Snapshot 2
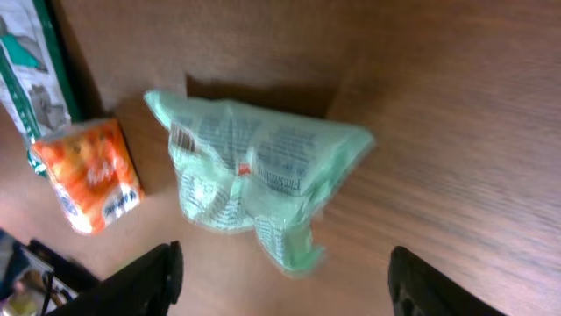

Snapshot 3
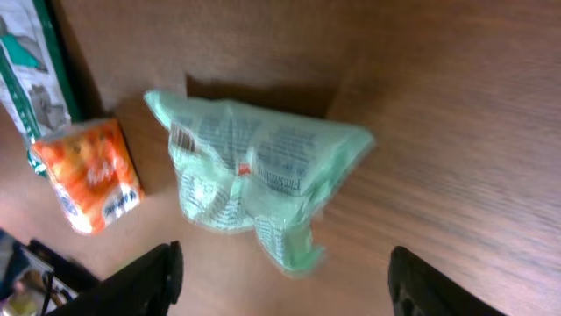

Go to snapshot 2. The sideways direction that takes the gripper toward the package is left.
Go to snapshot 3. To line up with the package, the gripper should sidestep left.
